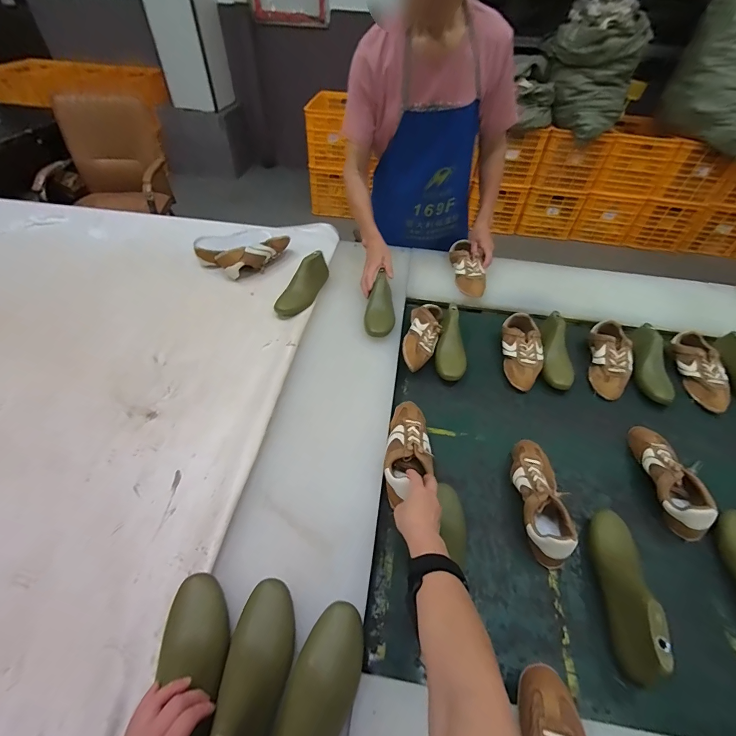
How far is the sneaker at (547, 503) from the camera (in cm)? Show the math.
Opposite edges: (518, 441), (562, 563)
Real size across the line of sight ≈ 23.3 cm
Size in pixels = sqrt((562 - 518)^2 + (563 - 441)^2) = 130 px
Focal length ≈ 360 px
Distance = focal length * real size / size in pixels = 360 * 23.3 / 130 = 64.5 cm
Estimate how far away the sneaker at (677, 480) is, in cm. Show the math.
Opposite edges: (641, 426), (698, 540)
Real size across the line of sight ≈ 24.4 cm
Size in pixels = sqrt((698 - 641)^2 + (540 - 426)^2) = 127 px
Distance = focal length * real size / size in pixels = 360 * 24.4 / 127 = 69.2 cm
